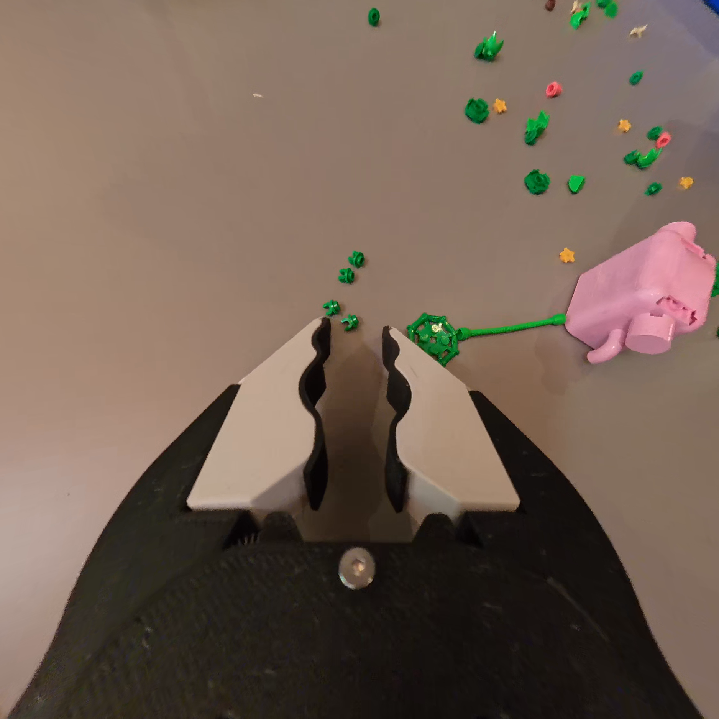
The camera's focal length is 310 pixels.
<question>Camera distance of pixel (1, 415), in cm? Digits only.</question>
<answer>11.9</answer>
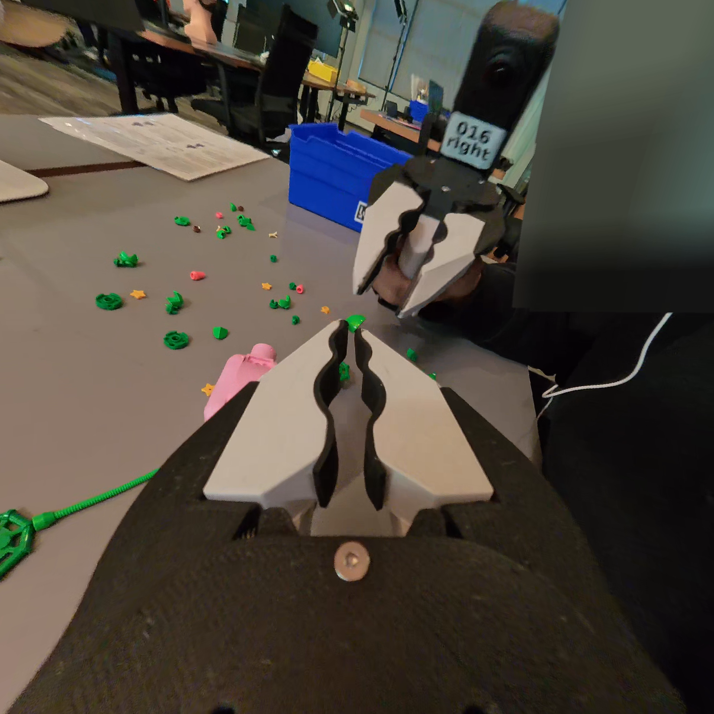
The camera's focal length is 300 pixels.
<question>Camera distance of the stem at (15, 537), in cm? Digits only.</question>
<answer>12.8</answer>
